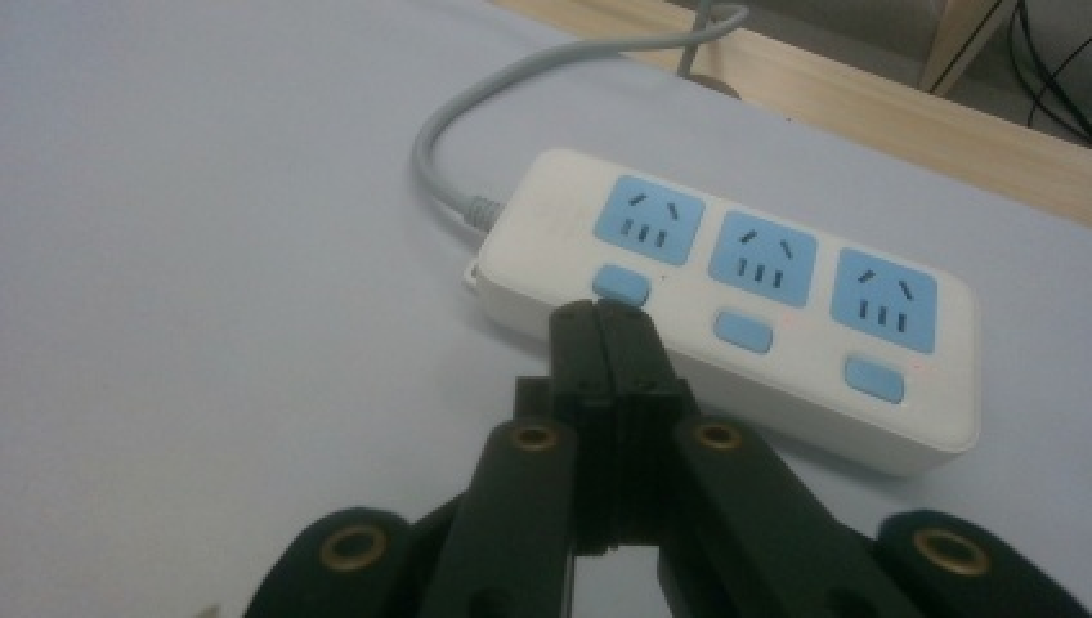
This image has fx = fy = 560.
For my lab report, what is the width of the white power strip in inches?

2.8

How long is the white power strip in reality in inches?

6.4

